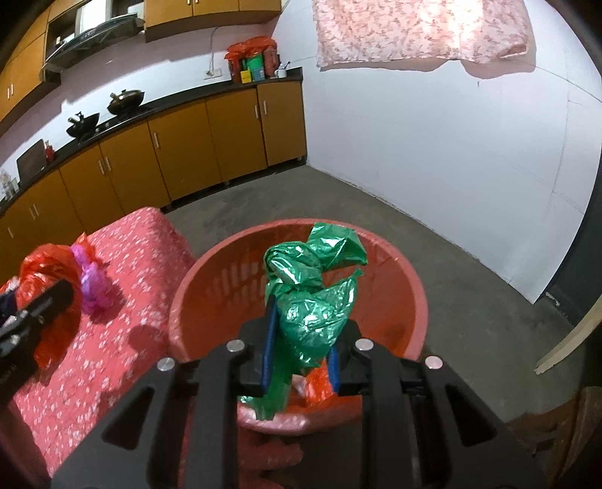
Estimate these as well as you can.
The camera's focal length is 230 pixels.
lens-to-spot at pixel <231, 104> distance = 1.33 meters
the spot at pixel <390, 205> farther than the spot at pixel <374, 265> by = 1.00 meters
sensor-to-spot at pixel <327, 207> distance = 1.35 meters
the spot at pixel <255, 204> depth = 1.46 meters
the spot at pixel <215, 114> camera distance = 1.32 meters
